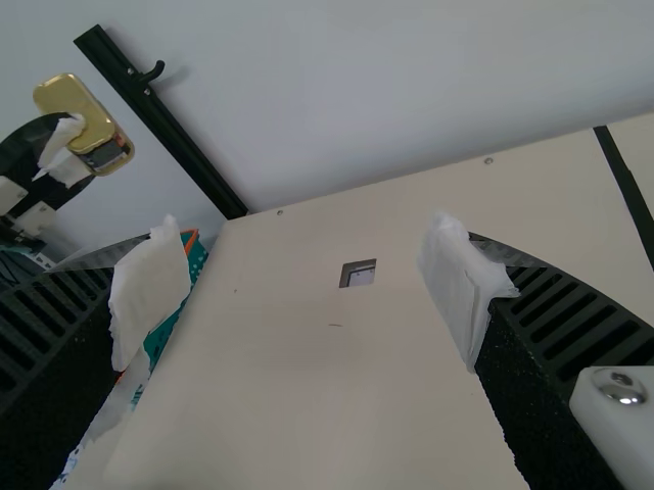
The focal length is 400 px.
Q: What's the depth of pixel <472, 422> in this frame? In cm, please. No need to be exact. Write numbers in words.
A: forty-four centimetres
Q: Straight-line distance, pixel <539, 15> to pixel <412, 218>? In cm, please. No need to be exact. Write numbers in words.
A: thirty-five centimetres
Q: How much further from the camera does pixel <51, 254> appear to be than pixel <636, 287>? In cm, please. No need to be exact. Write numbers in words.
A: ninety-one centimetres
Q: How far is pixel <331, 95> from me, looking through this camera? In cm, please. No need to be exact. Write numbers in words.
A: seventy-four centimetres
